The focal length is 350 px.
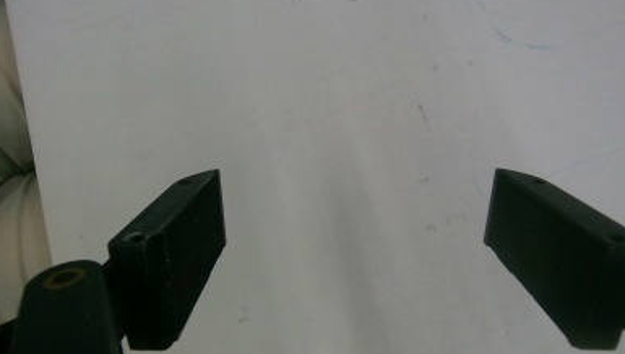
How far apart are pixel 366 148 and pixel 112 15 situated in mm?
192

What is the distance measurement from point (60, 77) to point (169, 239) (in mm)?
224

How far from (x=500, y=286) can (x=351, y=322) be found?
8.4cm

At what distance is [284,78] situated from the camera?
0.220 m

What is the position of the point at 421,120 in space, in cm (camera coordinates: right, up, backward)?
(6.5, 3.4, -20.9)

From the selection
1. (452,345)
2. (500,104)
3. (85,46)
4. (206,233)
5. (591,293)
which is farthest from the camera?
(85,46)

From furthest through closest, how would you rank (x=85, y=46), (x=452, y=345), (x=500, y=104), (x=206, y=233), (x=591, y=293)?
(x=85, y=46) → (x=500, y=104) → (x=452, y=345) → (x=206, y=233) → (x=591, y=293)

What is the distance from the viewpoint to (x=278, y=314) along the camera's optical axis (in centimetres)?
19.6

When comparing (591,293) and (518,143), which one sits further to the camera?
(518,143)

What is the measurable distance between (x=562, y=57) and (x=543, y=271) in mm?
189

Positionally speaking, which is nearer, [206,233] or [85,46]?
[206,233]

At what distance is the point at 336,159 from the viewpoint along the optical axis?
20.9 cm

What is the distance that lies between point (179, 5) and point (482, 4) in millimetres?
198

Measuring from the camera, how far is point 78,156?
0.221m

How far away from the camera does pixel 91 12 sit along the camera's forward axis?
0.238 metres

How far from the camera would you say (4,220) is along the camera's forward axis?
341mm

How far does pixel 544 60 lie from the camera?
0.688 feet

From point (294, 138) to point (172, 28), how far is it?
0.112 m

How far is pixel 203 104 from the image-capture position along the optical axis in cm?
22.1

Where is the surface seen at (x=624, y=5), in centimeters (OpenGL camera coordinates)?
(19.5, 10.7, -21.2)

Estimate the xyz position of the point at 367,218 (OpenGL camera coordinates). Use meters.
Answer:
(0.032, -0.024, -0.201)

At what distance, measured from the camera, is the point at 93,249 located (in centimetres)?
21.0

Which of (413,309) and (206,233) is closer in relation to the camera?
(206,233)
